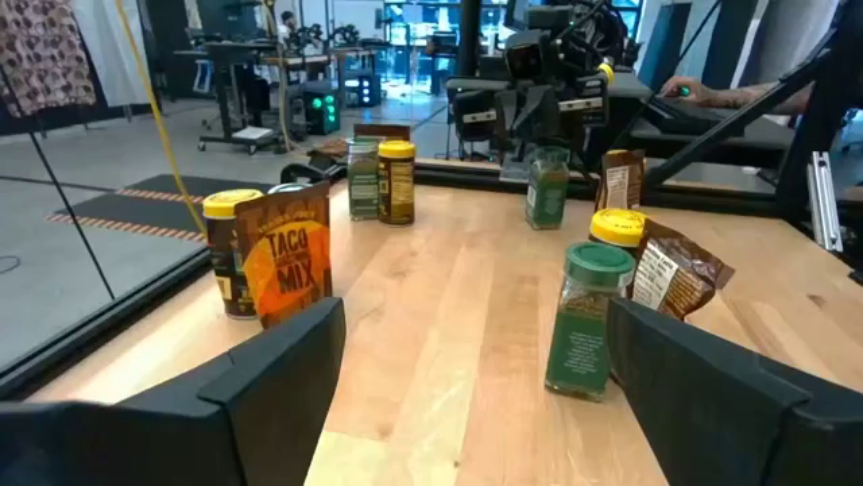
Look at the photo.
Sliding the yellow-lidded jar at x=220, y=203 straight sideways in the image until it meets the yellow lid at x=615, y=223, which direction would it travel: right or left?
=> right
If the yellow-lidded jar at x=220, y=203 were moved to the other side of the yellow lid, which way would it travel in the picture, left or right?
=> right
